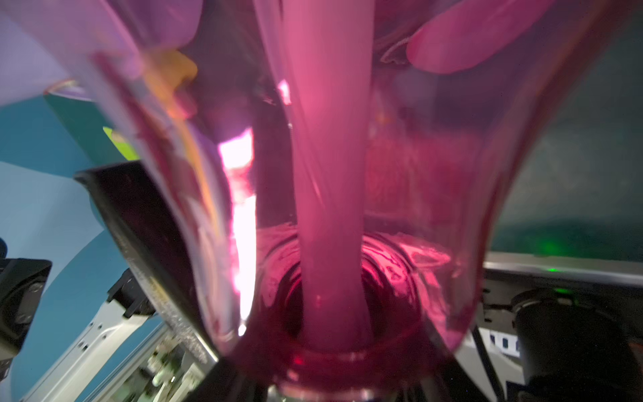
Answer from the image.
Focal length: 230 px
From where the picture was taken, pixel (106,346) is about 15 in away.
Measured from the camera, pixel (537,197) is 6 in away.
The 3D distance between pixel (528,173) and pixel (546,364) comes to 5 in.
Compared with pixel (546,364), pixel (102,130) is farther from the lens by 12 in.
